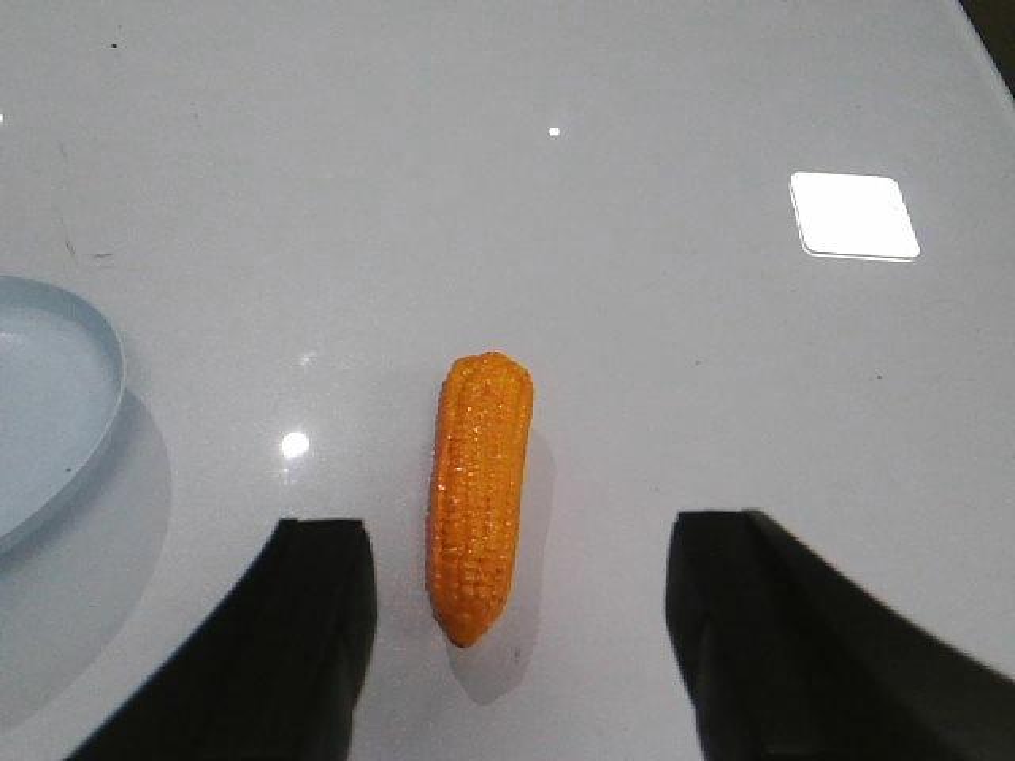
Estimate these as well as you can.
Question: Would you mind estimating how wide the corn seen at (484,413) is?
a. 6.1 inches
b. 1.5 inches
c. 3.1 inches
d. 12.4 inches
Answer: b.

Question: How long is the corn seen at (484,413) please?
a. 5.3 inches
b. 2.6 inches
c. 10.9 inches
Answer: a.

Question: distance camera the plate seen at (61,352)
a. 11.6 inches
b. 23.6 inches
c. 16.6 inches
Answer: c.

